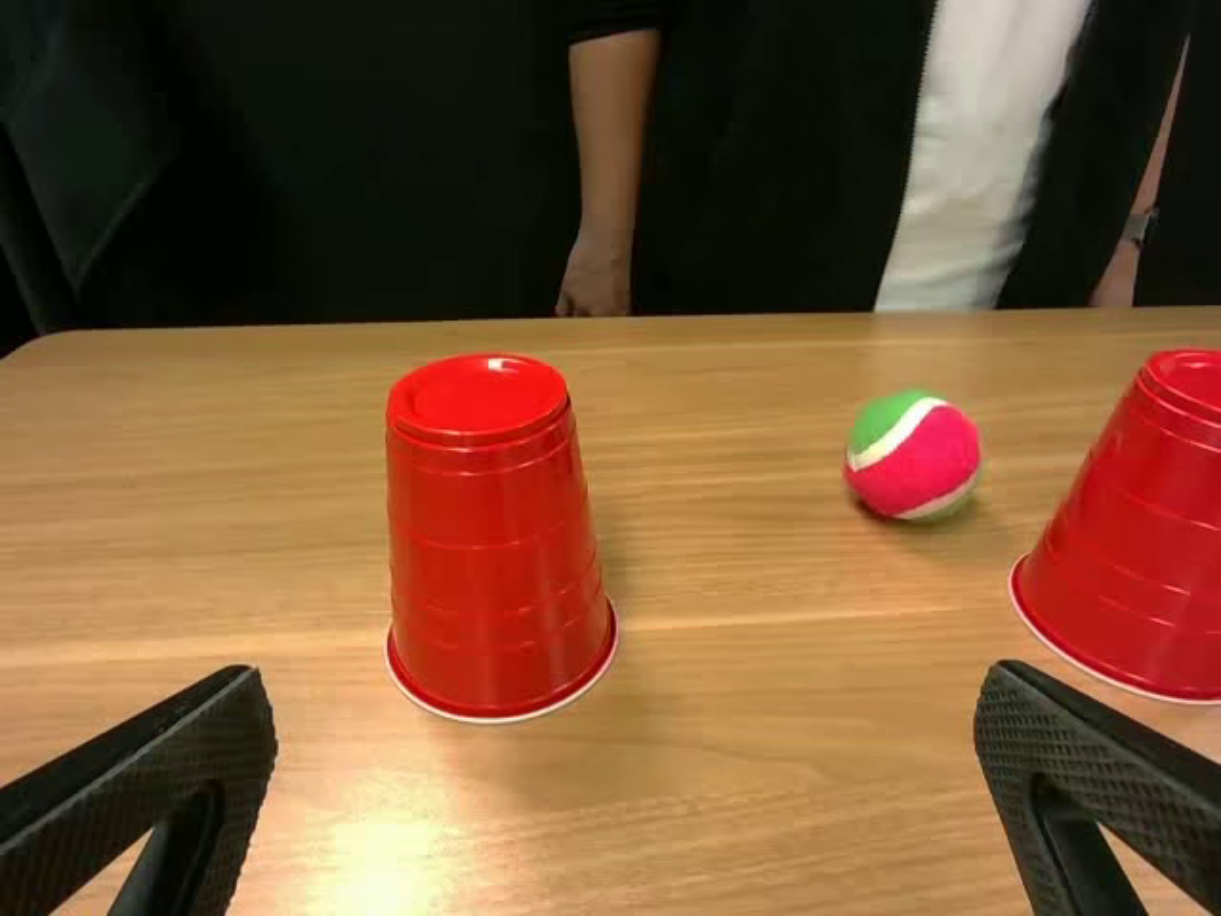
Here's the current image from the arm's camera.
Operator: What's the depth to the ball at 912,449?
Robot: 35 cm
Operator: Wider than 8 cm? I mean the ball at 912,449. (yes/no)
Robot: no
